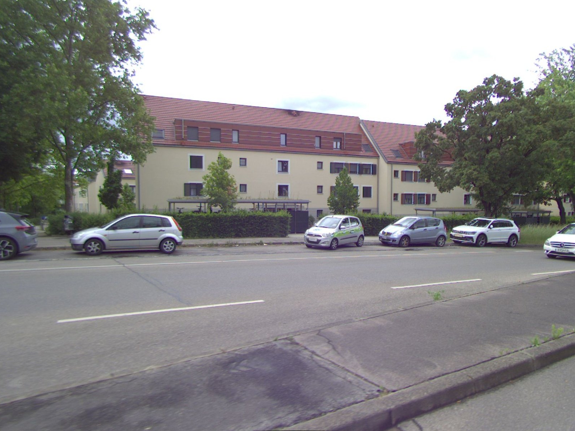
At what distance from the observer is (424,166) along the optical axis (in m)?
27.5

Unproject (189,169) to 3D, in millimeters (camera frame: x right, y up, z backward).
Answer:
(-10260, 4650, -37562)

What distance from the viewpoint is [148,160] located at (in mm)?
36165

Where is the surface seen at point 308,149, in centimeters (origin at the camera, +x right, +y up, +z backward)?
(254, 751, -4193)

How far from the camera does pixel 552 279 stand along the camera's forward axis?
7804 mm

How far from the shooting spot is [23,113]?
19461mm

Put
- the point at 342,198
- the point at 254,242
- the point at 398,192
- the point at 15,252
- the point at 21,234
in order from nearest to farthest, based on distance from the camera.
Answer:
the point at 21,234 → the point at 15,252 → the point at 254,242 → the point at 342,198 → the point at 398,192

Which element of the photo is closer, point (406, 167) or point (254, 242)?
point (254, 242)

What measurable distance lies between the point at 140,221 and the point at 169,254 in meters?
2.03

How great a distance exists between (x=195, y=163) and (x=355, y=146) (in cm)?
2003

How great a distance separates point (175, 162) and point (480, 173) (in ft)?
92.6

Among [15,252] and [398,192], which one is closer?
[15,252]

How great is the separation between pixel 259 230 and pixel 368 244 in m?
9.14

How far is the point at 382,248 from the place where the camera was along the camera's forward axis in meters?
16.1

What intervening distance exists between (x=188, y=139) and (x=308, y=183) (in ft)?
46.8

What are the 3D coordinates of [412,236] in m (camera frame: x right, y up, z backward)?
(6.64, -1.06, -18.66)

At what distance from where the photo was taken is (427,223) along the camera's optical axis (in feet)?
62.9

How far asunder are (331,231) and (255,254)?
482 centimetres

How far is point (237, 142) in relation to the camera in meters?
39.4

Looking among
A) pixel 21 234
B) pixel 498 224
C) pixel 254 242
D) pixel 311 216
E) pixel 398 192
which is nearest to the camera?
pixel 21 234

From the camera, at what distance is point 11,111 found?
21924 millimetres

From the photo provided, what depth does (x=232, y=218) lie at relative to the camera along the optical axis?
23.8 m

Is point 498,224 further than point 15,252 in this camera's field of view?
Yes
